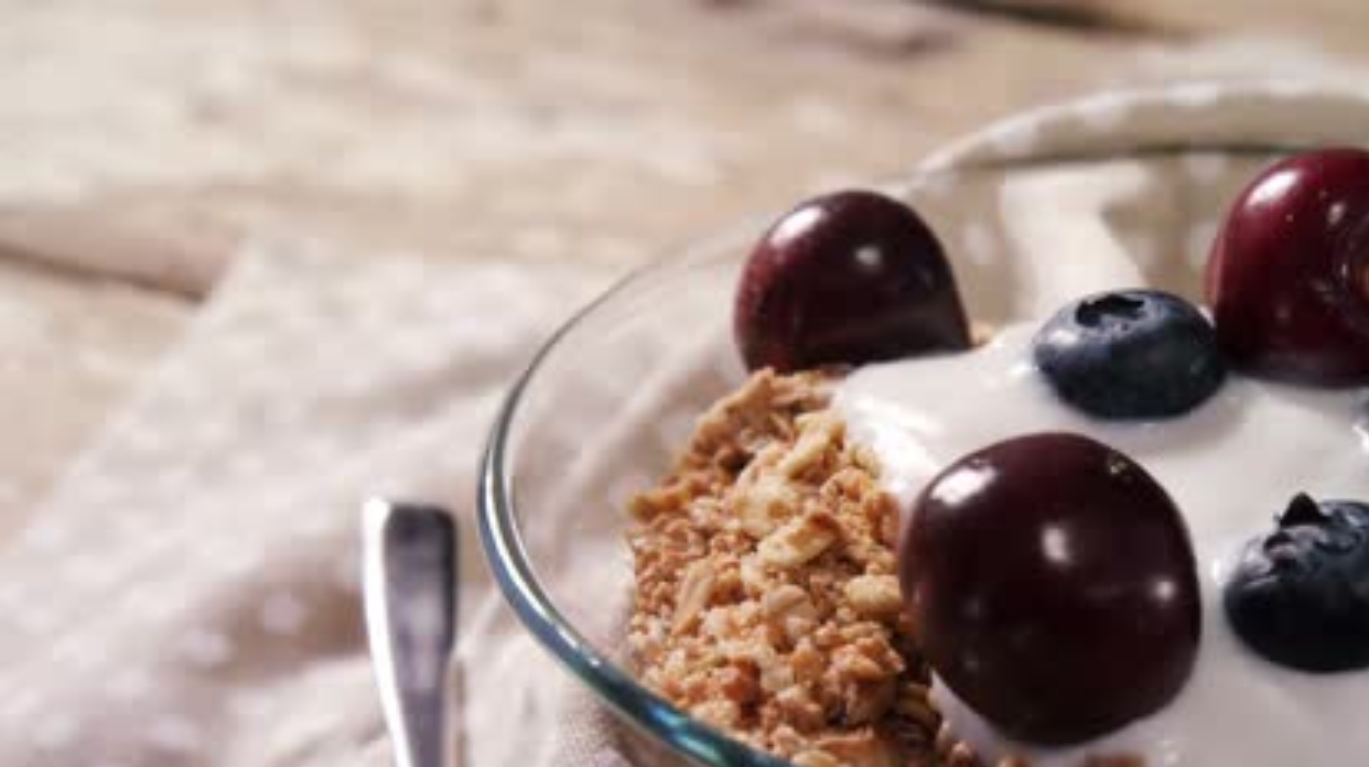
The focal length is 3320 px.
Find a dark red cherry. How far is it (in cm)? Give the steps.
Location: (1053, 586)
Opposite edges: (960, 461), (1145, 712)
Size in the image = sqrt((1145 - 960)^2 + (712 - 461)^2) = 312 px
Physical size ≈ 2.4 cm
Distance from the camera = focal length * physical size / size in the image = 3320 * 2.4 / 312 = 25.5 cm
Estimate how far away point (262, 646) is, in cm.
34.5
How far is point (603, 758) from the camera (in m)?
0.297
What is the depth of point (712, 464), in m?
0.302
